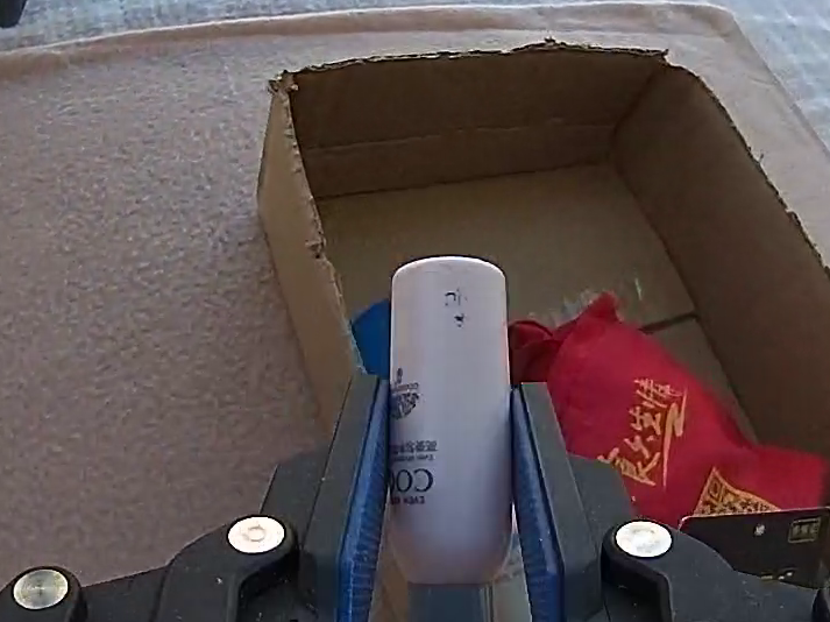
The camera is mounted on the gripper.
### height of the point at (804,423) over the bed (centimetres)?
Relative to the bed, the height of the point at (804,423) is 2.8 cm.

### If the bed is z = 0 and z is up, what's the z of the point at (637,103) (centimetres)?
Measured up from the bed, the point at (637,103) is at 4.1 cm.

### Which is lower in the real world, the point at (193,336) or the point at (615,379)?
The one that's lower is the point at (193,336).

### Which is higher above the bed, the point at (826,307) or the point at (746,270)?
The one that's higher is the point at (826,307).

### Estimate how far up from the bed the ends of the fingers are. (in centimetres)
The fingertips are 9.4 cm off the bed.

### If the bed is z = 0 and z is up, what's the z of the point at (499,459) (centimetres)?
Relative to the bed, the height of the point at (499,459) is 11.2 cm.

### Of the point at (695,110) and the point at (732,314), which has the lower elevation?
The one that's lower is the point at (732,314).

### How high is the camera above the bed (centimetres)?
The camera is 21.3 cm above the bed.

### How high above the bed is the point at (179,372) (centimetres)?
Relative to the bed, the height of the point at (179,372) is 0.0 cm.

